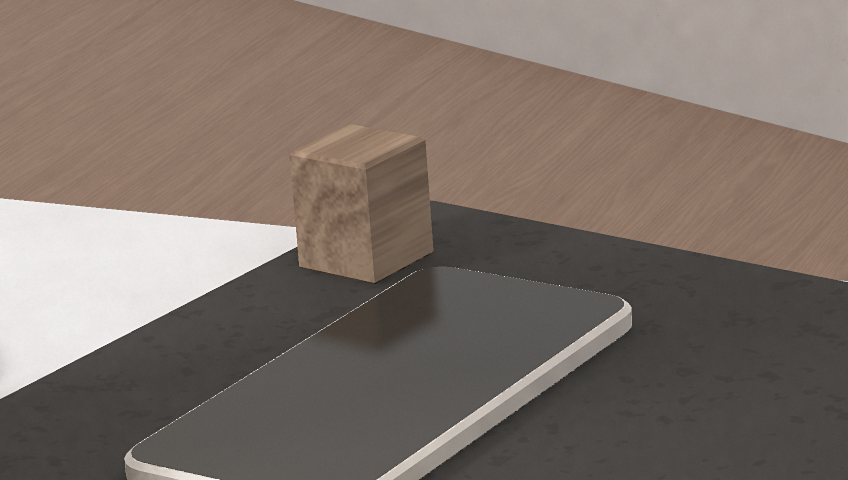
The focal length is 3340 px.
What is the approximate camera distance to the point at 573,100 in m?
4.135

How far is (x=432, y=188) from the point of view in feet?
12.702

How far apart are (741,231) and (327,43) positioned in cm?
92.5

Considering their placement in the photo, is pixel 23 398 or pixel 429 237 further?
pixel 429 237

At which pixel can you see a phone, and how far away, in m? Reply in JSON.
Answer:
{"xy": [390, 383], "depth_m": 0.932}

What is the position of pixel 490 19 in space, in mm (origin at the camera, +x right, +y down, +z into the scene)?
(86, -286, 4329)

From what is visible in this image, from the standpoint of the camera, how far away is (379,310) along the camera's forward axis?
983 mm

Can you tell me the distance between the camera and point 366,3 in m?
4.508

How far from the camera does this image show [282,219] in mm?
3809

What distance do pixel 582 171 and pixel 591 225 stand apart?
17.9 centimetres

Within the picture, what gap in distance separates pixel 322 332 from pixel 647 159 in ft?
9.714

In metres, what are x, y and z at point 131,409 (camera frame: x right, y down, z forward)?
(-0.083, 0.048, 0.948)

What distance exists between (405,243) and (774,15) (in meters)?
2.958

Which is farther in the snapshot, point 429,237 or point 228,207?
point 228,207

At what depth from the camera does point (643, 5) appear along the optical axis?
4.109 meters

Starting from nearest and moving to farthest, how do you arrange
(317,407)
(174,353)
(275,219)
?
(317,407) < (174,353) < (275,219)

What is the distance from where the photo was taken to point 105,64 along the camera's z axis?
14.456ft

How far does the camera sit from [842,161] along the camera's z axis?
3.862 m
